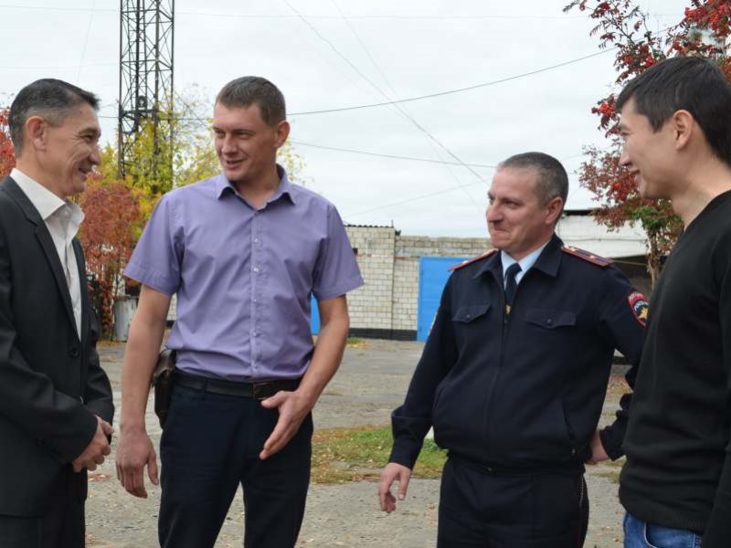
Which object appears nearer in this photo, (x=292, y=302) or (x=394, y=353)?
(x=292, y=302)

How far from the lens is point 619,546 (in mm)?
5723

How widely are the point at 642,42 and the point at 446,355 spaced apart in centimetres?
701

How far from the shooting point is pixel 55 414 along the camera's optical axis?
2.75m

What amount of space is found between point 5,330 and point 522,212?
1753 mm

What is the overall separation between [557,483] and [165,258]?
1.59m

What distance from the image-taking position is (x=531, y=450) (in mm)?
3047

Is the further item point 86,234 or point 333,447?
point 86,234

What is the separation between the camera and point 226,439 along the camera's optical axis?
10.6 ft

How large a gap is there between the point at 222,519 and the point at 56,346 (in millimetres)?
915

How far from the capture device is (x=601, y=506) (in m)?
6.76

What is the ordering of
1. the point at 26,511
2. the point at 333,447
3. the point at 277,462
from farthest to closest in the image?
the point at 333,447
the point at 277,462
the point at 26,511

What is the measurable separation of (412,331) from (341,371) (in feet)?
39.8

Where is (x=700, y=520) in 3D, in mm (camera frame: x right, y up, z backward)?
(774, -569, -2129)

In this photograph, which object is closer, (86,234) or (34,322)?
(34,322)

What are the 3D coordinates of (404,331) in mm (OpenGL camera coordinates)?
(1227, -1834, -29094)

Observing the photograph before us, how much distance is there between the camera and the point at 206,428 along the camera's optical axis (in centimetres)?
324

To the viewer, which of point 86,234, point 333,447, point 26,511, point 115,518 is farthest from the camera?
point 86,234

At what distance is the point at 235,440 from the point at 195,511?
28 cm

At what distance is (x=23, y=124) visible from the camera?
3.06m

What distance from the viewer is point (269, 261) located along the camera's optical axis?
336cm

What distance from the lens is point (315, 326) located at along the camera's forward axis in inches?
1060

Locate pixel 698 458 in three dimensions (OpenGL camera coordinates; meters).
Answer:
(0.77, -0.43, -2.13)
